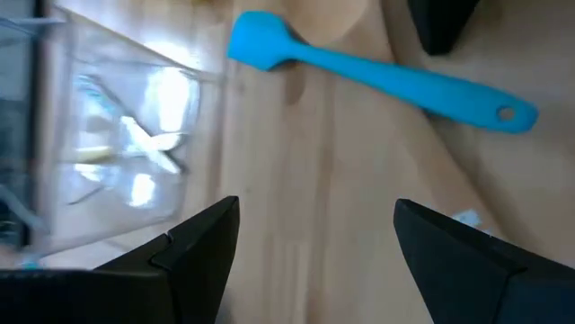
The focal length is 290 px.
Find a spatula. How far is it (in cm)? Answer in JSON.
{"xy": [377, 76], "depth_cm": 16.6}
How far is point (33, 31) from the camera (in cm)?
45.4
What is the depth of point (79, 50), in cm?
39.3
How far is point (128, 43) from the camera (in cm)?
32.6
